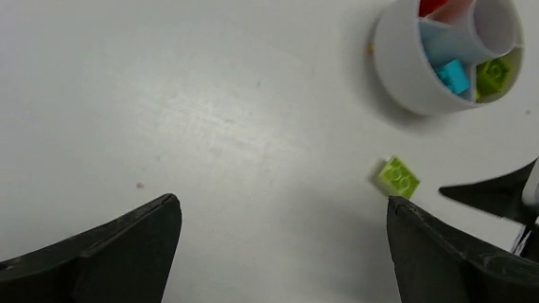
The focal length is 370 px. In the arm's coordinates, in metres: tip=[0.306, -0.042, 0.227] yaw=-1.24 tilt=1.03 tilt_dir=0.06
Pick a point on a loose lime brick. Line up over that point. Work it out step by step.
Loose lime brick: pixel (398, 177)
Going straight down, the gripper lands at: (195, 197)
Gap right in the image: about 0.220 m
Gap up in the image: about 0.022 m
Image right, in the arm's axes = (cos(yaw), sin(yaw)) = (cos(-1.24), sin(-1.24)) = (0.325, -0.946)
Image up, in the arm's axes = (-sin(yaw), cos(yaw)) = (0.946, 0.325)
Move = gap right * image right + gap up * image up = 0.220 * (0.325, -0.946) + 0.022 * (0.946, 0.325) = (0.092, -0.201) m
Target = tip + move = (0.306, -0.042) + (0.092, -0.201) = (0.398, -0.243) m
Length of the move = sqrt(0.092^2 + (-0.201)^2) = 0.221 m
Lined up before moving (within 0.02 m)? 0.221 >= 0.02, so no
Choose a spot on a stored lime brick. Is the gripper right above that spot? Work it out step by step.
Stored lime brick: pixel (492, 75)
Going straight down, the gripper lands at: (195, 197)
Gap right in the image: about 0.298 m
Gap up in the image: about 0.132 m
Image right, in the arm's axes = (cos(yaw), sin(yaw)) = (cos(-1.24), sin(-1.24)) = (0.325, -0.946)
Image up, in the arm's axes = (-sin(yaw), cos(yaw)) = (0.946, 0.325)
Move = gap right * image right + gap up * image up = 0.298 * (0.325, -0.946) + 0.132 * (0.946, 0.325) = (0.222, -0.239) m
Target = tip + move = (0.306, -0.042) + (0.222, -0.239) = (0.528, -0.281) m
Length of the move = sqrt(0.222^2 + (-0.239)^2) = 0.326 m
Lined up (within 0.02 m)? 0.326 >= 0.02, so no
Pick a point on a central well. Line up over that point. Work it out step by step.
Central well: pixel (495, 21)
Going straight down, the gripper lands at: (195, 197)
Gap right in the image: about 0.277 m
Gap up in the image: about 0.180 m
Image right, in the arm's axes = (cos(yaw), sin(yaw)) = (cos(-1.24), sin(-1.24)) = (0.325, -0.946)
Image up, in the arm's axes = (-sin(yaw), cos(yaw)) = (0.946, 0.325)
Move = gap right * image right + gap up * image up = 0.277 * (0.325, -0.946) + 0.180 * (0.946, 0.325) = (0.260, -0.204) m
Target = tip + move = (0.306, -0.042) + (0.260, -0.204) = (0.566, -0.246) m
Length of the move = sqrt(0.260^2 + (-0.204)^2) = 0.330 m
Lined up before moving (within 0.02 m)? 0.330 >= 0.02, so no
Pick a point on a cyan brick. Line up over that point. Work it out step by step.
Cyan brick: pixel (451, 78)
Going straight down, the gripper lands at: (195, 197)
Gap right in the image: about 0.229 m
Gap up in the image: about 0.118 m
Image right, in the arm's axes = (cos(yaw), sin(yaw)) = (cos(-1.24), sin(-1.24)) = (0.325, -0.946)
Image up, in the arm's axes = (-sin(yaw), cos(yaw)) = (0.946, 0.325)
Move = gap right * image right + gap up * image up = 0.229 * (0.325, -0.946) + 0.118 * (0.946, 0.325) = (0.186, -0.178) m
Target = tip + move = (0.306, -0.042) + (0.186, -0.178) = (0.492, -0.220) m
Length of the move = sqrt(0.186^2 + (-0.178)^2) = 0.257 m
Lined up before moving (within 0.02 m)? 0.257 >= 0.02, so no
